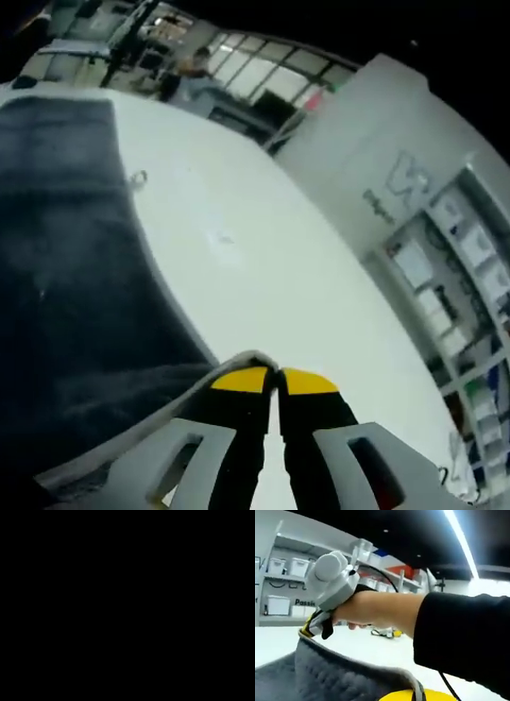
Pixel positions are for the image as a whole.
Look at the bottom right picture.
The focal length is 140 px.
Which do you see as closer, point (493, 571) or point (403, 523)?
point (403, 523)

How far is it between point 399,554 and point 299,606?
3229 mm

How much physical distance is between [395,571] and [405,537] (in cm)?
143.1

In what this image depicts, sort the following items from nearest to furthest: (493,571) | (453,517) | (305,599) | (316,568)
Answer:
(316,568) < (453,517) < (305,599) < (493,571)

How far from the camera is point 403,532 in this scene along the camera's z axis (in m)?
3.046

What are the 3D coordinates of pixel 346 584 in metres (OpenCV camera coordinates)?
(-0.053, -0.032, 0.205)

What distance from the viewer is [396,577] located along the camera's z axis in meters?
3.547

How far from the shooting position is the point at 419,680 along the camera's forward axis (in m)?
0.316

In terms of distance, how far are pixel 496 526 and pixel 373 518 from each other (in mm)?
2521

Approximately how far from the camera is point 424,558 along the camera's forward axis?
13.956 feet

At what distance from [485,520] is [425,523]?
4.106 ft

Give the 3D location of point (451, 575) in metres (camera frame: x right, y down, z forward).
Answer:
(2.676, -1.286, 5.215)

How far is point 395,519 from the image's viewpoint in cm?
260.3

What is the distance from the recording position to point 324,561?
0.590 feet

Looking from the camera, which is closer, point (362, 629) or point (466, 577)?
point (362, 629)

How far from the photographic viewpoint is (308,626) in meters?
0.267

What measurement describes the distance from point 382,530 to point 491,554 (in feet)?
10.004

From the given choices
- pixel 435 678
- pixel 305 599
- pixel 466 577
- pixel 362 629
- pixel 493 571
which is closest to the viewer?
pixel 435 678

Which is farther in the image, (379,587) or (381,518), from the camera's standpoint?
(379,587)

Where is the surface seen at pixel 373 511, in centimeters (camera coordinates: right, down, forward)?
(-28.4, -181.2, 236.0)

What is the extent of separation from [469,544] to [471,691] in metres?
3.873

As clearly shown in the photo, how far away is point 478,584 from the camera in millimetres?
4761

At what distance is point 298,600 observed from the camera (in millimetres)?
2373
